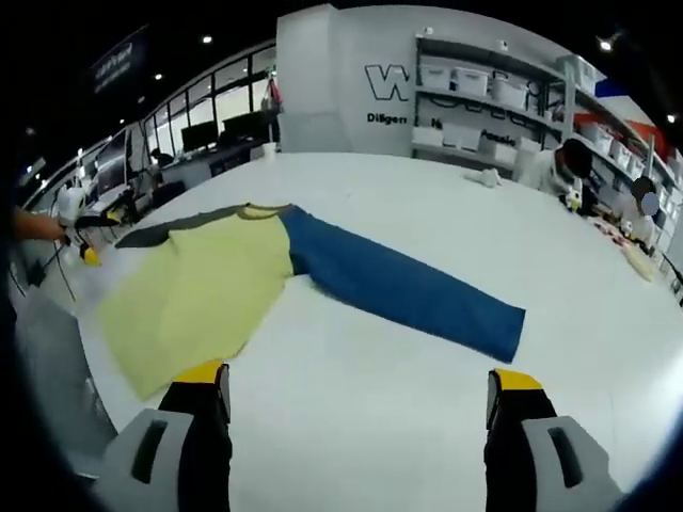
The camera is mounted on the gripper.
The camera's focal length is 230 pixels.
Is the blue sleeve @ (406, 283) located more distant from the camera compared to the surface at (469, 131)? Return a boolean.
False
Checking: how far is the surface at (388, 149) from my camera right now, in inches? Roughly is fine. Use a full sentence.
Measured from the camera, the surface at (388, 149) is 93 inches away.
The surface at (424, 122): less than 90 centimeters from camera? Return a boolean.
False
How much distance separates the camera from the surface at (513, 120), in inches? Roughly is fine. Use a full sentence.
From the viewpoint of this photo, the surface at (513, 120) is 64 inches away.
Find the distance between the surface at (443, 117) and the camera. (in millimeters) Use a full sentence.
The distance from the camera to the surface at (443, 117) is 1939 millimeters.
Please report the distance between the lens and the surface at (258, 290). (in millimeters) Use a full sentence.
The surface at (258, 290) sits 261 millimeters from the camera.
